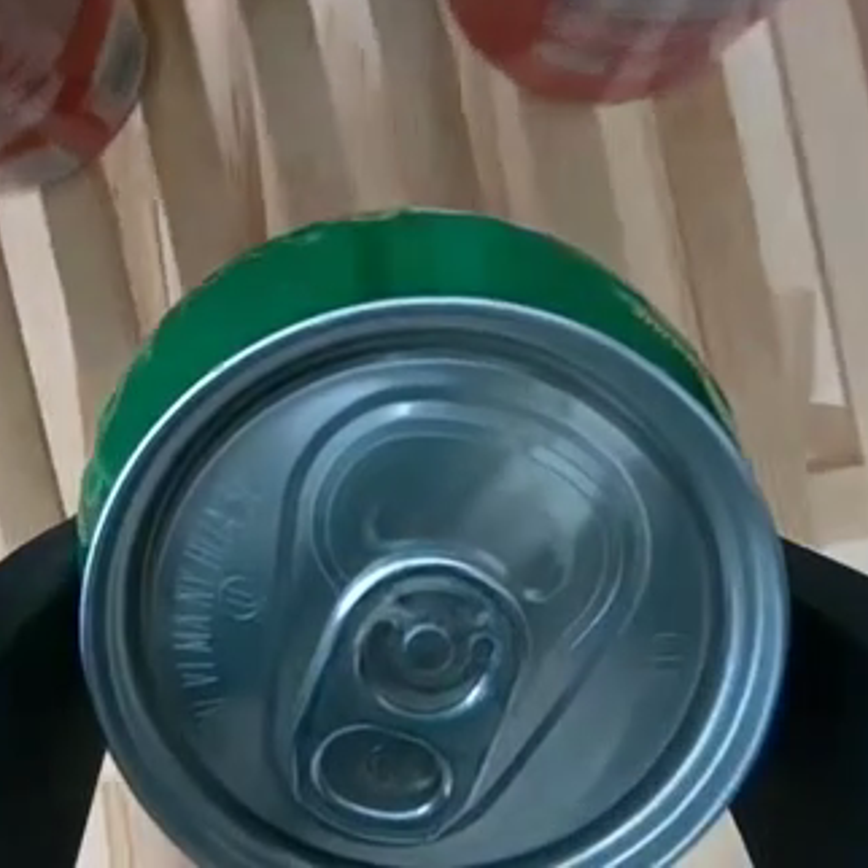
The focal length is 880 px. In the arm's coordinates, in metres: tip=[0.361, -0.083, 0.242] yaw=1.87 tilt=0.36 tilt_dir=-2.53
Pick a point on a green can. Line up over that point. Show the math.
Green can: at (432, 602)
Where the gripper would land: (396, 542)
Error right in the image ≈ 0.005 m
Error up in the image ≈ 0.002 m
Image right, in the arm's axes = (cos(yaw), sin(yaw)) = (cos(1.87), sin(1.87)) = (-0.295, 0.956)
Image up, in the arm's axes = (-sin(yaw), cos(yaw)) = (-0.956, -0.295)
Move = error right × image right + error up × image up = 0.005 × (-0.295, 0.956) + 0.002 × (-0.956, -0.295) = (-0.003, 0.004) m
Target = tip + move = (0.361, -0.083) + (-0.003, 0.004) = (0.358, -0.079) m
Distance to move = √((-0.003)² + 0.004²) = 0.005 m
Already lined up (within 0.02 m)? 0.005 < 0.02, so yes
